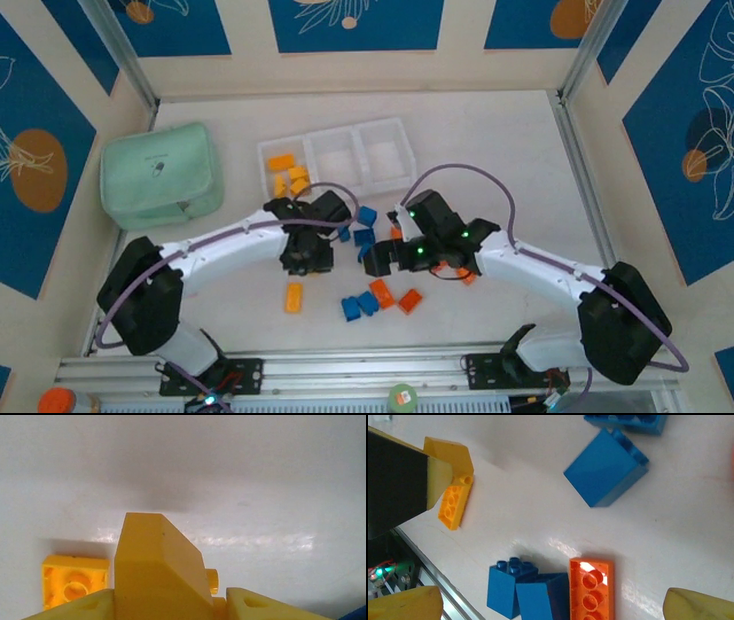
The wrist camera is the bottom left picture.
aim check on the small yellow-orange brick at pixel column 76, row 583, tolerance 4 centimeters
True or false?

False.

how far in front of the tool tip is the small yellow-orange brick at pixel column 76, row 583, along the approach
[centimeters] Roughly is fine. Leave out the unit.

4

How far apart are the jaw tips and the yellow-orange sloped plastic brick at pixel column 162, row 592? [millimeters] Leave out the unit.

11

